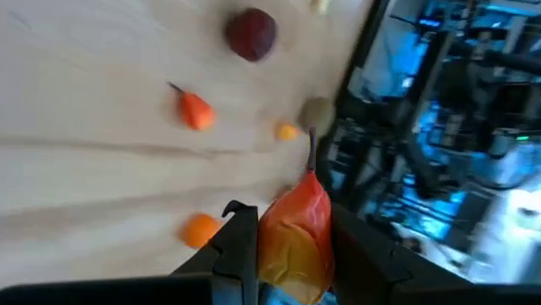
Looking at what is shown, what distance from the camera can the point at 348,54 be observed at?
2.137 ft

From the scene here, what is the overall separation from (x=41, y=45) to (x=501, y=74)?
53.6 centimetres

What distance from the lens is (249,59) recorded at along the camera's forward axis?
1.026 feet

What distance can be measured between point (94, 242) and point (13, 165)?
104 mm

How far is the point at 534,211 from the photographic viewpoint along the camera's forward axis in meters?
2.841

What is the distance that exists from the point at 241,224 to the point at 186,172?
0.259 meters

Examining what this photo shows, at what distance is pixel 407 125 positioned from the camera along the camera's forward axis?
0.653 m

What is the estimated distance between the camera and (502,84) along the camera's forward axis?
0.458 metres

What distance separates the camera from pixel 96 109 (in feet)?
0.708

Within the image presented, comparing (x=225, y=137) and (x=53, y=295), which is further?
(x=225, y=137)

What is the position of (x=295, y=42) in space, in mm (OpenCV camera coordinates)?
(33, -147, 432)

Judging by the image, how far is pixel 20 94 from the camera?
172 millimetres

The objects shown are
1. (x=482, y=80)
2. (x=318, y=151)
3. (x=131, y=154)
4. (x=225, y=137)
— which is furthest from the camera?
(x=318, y=151)

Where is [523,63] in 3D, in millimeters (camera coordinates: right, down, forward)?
(358, -126, 461)

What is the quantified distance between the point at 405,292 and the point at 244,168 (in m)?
0.402

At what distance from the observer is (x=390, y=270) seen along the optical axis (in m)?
0.063

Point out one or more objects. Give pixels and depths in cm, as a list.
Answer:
- small orange-red fruit [297,238]: 8.2 cm

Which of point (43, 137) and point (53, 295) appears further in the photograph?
point (43, 137)
